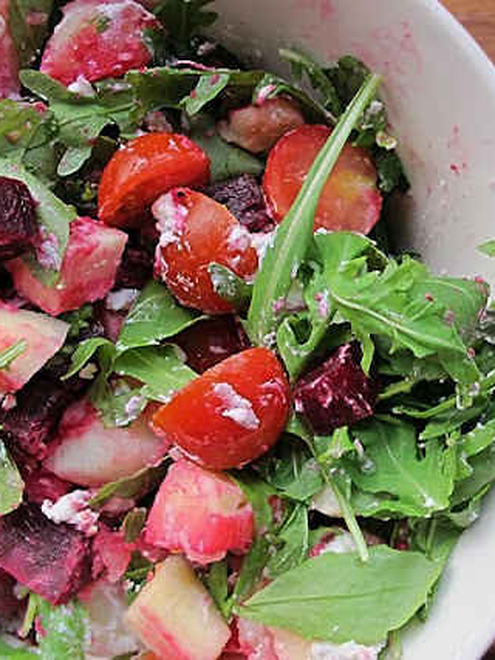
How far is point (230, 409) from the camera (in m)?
0.357
